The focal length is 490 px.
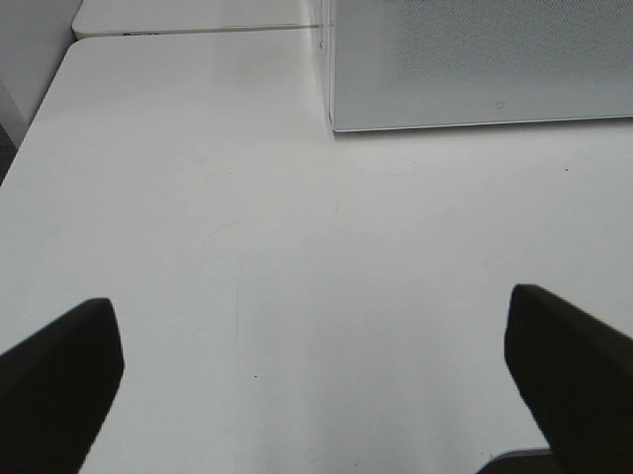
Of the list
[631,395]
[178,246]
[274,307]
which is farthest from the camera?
[178,246]

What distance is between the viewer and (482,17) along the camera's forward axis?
17.58 inches

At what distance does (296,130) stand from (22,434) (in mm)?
500

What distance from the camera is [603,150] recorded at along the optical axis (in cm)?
52.3

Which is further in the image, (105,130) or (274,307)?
(105,130)

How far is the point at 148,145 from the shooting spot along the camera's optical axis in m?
0.55

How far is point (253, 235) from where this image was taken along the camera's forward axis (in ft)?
1.52

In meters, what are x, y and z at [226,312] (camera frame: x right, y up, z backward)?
(-0.073, -0.081, -0.409)

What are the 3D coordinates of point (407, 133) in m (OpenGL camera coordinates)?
(0.105, 0.092, -0.552)

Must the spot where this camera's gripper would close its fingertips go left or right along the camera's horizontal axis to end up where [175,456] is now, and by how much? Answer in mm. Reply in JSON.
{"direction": "left", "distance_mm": 95}

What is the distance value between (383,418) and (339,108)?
30.5 cm

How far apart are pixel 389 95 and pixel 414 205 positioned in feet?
0.39

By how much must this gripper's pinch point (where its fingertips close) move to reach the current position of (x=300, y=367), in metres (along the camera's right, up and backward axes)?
(-0.011, -0.086, -0.255)

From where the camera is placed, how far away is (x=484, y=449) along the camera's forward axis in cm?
33.5

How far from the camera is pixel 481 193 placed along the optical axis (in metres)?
0.49

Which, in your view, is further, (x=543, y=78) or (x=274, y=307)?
(x=543, y=78)

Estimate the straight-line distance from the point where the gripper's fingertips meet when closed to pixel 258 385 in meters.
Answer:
0.27

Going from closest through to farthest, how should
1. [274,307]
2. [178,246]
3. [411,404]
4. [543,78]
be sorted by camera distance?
[411,404] → [274,307] → [178,246] → [543,78]

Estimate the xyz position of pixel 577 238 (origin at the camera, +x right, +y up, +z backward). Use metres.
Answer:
(0.239, -0.021, -0.449)

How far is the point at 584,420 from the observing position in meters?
0.09

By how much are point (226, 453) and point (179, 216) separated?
0.750 feet

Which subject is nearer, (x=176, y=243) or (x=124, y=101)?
(x=176, y=243)

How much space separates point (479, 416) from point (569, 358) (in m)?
0.28

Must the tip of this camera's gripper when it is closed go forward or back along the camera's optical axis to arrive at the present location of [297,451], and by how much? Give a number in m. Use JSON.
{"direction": "forward", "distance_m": 0.216}

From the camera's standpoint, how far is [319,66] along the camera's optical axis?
0.64 m

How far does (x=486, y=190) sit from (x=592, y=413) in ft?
1.39

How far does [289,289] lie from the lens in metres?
0.42
